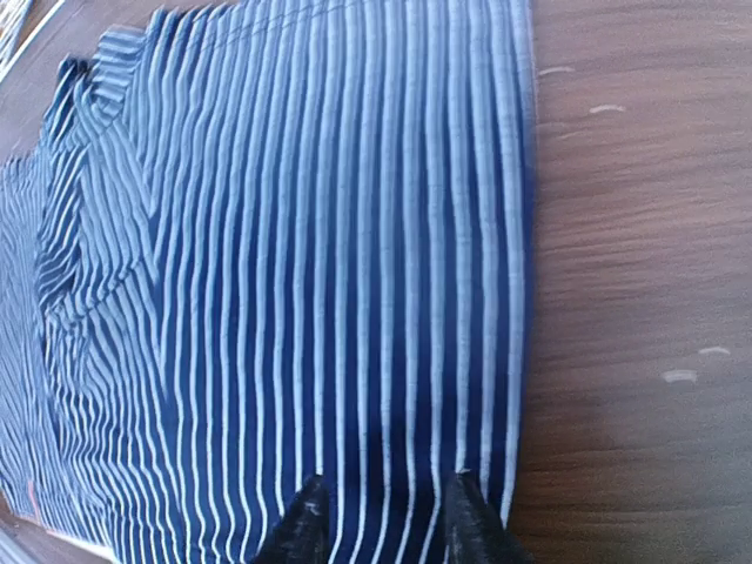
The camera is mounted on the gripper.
The striped cloth at x=264, y=214 relative to the end effector axis, up/down, as seen from the wrist camera? [centimeters] Roughly is fine. Digits only. Count down as positive. -> -6
How far does the arm still need to advance before the fingertips are even with the striped cloth at x=264, y=214? [centimeters] Roughly is fine. Digits only. -> 5
The striped cloth at x=264, y=214, left or right of the fingertips, and how much? [centimeters] Roughly is fine. Digits only. Use signs: + is left. -> +4
